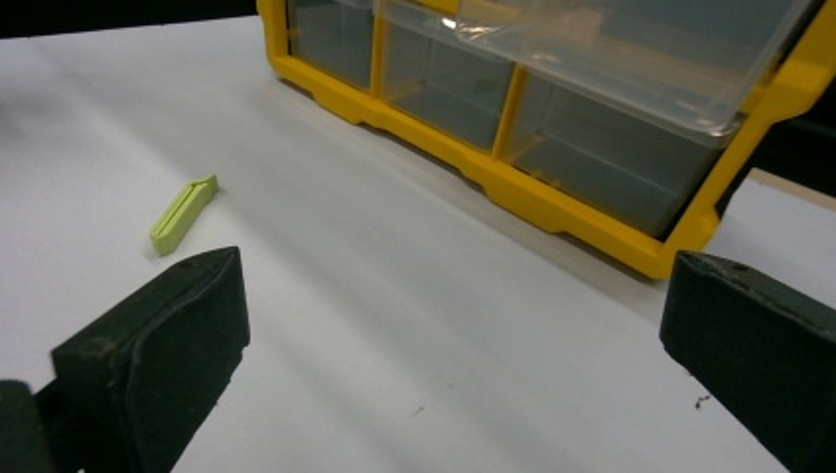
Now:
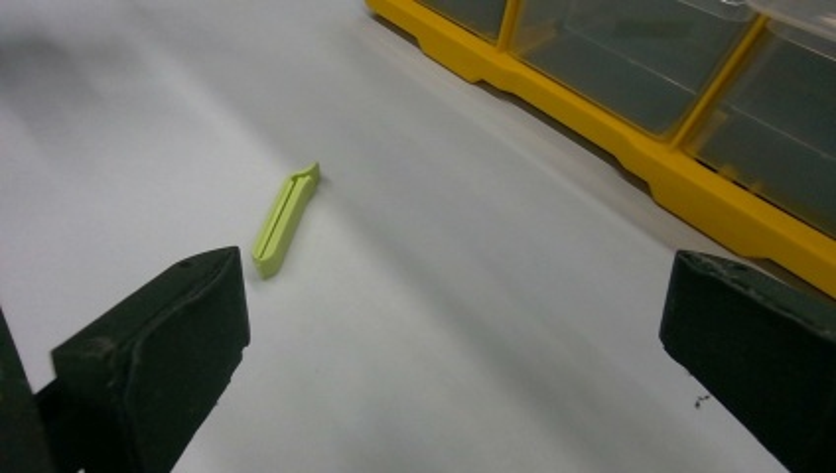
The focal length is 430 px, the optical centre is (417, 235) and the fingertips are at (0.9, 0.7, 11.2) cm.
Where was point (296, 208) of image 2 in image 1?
[192, 204]
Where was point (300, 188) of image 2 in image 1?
[197, 191]
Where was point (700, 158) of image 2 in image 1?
[517, 165]
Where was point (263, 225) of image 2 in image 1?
[162, 215]
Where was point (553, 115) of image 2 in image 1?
[413, 142]
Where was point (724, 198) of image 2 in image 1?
[534, 192]
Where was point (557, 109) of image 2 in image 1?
[416, 138]
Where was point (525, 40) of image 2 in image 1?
[392, 91]
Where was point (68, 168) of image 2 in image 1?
out of view
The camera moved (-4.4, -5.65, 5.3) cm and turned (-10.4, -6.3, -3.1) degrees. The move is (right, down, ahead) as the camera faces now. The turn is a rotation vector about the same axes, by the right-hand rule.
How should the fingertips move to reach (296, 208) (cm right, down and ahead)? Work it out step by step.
In image 1: (192, 204)
Lens distortion: small
Corrected for the turn = (192, 204) rotated by (10.4, 6.3, 3.1) degrees = (247, 116)
Shift in y = 116 - 208 = -92 px
Pixels from centre = 116 - 235 = -119 px
Depth = (focal length * move down - pixels from centre * move ahead) / shift = (430 * (-5.65) - (-119) * 5.3) / (-92) = (-2429.5 - (-630.7)) / (-92) = -1798.8 / (-92) = 19.6 cm
Right of the camera = (x - centre x) * depth / focal length = (296 - 417) * 19.6 / 430 = -5.5 cm
Down from the camera = (y - centre y) * depth / focal length = (208 - 235) * 19.6 / 430 = -1.2 cm
From the fingertips = (right, down, depth) - fingertips = (-5.5, -1.2, 19.6) - (0.9, 0.7, 11.2) = (-6.4, -1.9, 8.4) cm
Between the fingers? no
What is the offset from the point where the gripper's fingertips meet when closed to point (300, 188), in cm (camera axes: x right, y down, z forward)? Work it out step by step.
In image 1: (197, 191)
Lens distortion: small
Corrected for the turn = (197, 191) rotated by (10.4, 6.3, 3.1) degrees = (252, 103)
Shift in y = 103 - 188 = -85 px
Pixels from centre = 103 - 235 = -132 px
Depth = (focal length * move down - pixels from centre * move ahead) / shift = (430 * (-5.65) - (-132) * 5.3) / (-85) = (-2429.5 - (-699.6)) / (-85) = -1729.9 / (-85) = 20.4 cm
Right of the camera = (x - centre x) * depth / focal length = (300 - 417) * 20.4 / 430 = -5.6 cm
Down from the camera = (y - centre y) * depth / focal length = (188 - 235) * 20.4 / 430 = -2.2 cm
From the fingertips = (right, down, depth) - fingertips = (-5.6, -2.2, 20.4) - (0.9, 0.7, 11.2) = (-6.5, -2.9, 9.2) cm
Between the fingers? no
